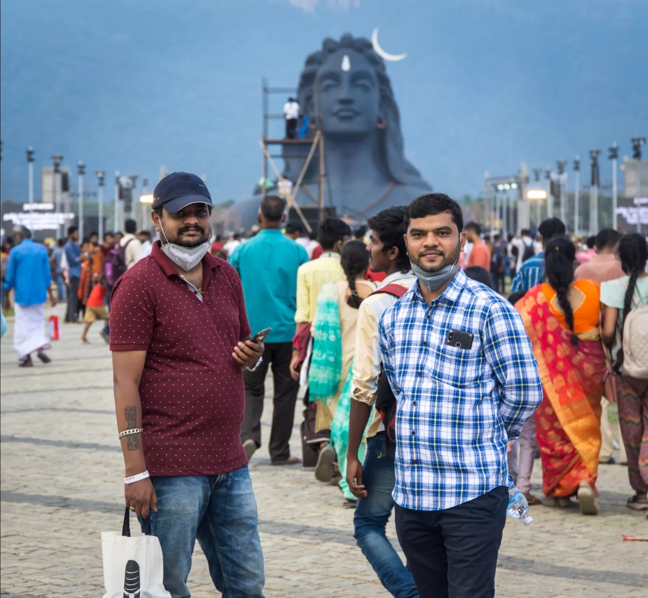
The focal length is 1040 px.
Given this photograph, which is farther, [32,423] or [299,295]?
[32,423]

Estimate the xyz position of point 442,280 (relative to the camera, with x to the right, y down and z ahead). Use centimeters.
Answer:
(35, -5, 310)

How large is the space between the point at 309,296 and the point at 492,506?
4303 mm

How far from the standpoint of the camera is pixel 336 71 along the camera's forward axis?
45125mm

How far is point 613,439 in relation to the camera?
28.2 feet

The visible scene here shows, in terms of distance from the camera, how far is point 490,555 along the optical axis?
3041 millimetres

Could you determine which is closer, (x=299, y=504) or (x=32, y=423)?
(x=299, y=504)

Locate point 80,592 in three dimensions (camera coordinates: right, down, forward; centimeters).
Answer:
(-110, 132, 471)

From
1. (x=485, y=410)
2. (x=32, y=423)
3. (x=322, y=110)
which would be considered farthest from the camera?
(x=322, y=110)

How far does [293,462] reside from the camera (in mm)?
7719

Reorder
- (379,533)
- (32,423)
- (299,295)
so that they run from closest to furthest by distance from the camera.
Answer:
1. (379,533)
2. (299,295)
3. (32,423)

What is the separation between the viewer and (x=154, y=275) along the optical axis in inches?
126

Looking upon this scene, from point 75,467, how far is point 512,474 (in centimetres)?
313

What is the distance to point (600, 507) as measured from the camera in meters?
6.31

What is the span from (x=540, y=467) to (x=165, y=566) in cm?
493

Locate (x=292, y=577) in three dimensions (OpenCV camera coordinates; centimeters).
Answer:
(-15, 132, 495)

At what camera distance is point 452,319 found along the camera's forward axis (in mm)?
3074

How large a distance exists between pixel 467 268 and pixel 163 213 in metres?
3.57

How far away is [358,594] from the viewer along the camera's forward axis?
4684mm

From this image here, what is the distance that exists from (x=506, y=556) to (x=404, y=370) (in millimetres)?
2469

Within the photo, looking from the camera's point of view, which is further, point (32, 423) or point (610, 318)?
point (32, 423)

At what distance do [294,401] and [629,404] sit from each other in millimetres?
2526

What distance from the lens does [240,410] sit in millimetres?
3314
